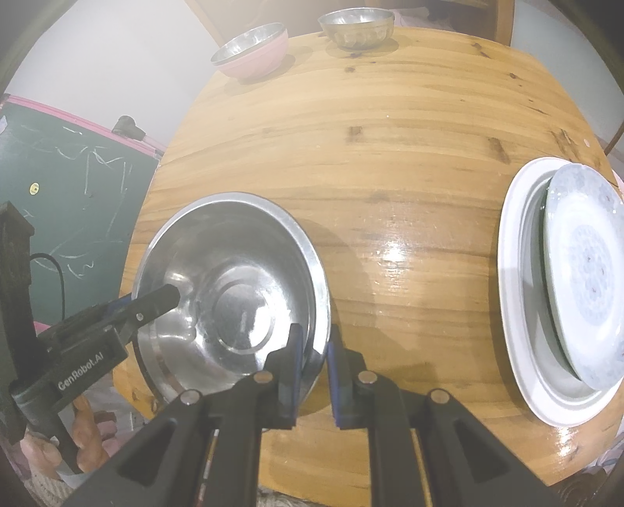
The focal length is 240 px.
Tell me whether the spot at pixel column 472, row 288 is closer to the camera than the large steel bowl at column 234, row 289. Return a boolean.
true
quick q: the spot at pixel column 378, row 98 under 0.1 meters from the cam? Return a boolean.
false
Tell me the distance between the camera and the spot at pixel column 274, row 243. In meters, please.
about 0.150 meters
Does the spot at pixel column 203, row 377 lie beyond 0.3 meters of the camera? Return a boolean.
false
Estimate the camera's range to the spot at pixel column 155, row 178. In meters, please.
about 0.279 meters
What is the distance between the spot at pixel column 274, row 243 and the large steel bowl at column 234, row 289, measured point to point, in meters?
about 0.056 meters
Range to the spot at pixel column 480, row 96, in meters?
about 0.165 meters
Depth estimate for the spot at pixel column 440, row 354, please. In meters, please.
about 0.132 meters
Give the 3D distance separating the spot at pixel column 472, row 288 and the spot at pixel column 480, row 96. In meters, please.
about 0.224 meters
